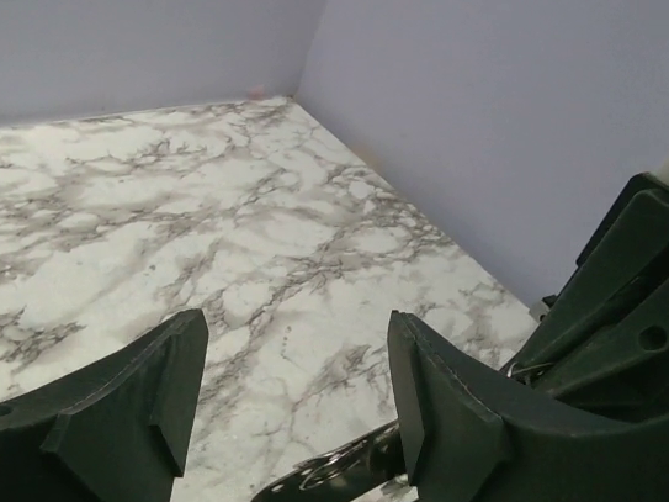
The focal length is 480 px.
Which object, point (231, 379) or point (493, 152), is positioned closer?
point (231, 379)

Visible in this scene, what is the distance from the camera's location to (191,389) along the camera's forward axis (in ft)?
0.424

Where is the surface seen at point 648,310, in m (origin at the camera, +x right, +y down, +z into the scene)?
(0.116, 0.022, 0.180)

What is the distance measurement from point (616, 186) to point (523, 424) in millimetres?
700

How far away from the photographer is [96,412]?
74 mm

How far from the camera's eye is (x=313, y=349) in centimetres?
53.5

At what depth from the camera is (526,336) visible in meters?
0.694

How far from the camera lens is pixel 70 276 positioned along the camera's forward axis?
19.08 inches

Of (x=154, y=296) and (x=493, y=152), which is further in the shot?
(x=493, y=152)

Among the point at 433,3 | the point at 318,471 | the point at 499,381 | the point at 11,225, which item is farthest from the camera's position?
the point at 433,3

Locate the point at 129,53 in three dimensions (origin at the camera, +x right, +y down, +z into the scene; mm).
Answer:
(-288, -277, 671)

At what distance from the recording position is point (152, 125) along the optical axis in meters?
0.721

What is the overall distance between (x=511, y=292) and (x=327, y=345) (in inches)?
13.97

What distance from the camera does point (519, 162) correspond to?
730 millimetres

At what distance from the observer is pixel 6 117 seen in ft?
2.004

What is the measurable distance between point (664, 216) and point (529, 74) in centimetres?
57.5

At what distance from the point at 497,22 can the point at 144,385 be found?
742 mm

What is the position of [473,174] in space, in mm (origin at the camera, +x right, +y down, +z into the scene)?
(222, -122, 782)

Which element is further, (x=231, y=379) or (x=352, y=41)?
(x=352, y=41)

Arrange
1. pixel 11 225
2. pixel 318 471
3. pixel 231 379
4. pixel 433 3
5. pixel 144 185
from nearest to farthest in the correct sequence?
1. pixel 318 471
2. pixel 231 379
3. pixel 11 225
4. pixel 144 185
5. pixel 433 3

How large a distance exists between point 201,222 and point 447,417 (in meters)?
0.564

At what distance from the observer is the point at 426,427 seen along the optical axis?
10.2cm

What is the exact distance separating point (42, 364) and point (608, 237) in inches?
17.29
